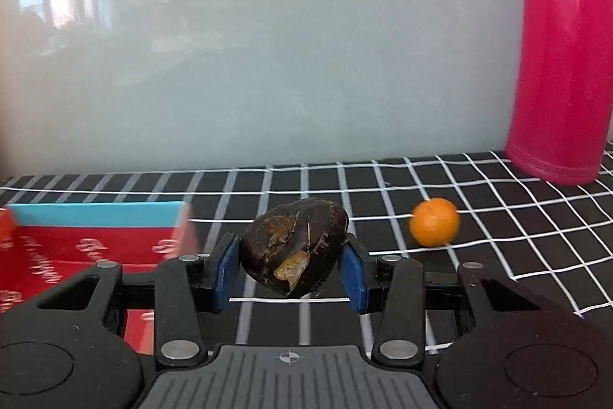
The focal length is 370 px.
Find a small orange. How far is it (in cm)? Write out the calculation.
Position in the image: (435, 228)
Endpoints: (426, 247), (443, 197)
Size in the image = √((443 - 426)² + (247 - 197)²) = 53 px
Physical size ≈ 4.0 cm
Depth = focal length · physical size / size in the image = 370 · 4.0 / 53 = 27.9 cm
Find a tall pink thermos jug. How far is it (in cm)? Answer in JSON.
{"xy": [577, 18], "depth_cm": 27.4}
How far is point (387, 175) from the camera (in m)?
0.383
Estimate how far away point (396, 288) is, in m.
0.084
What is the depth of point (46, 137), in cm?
44.5
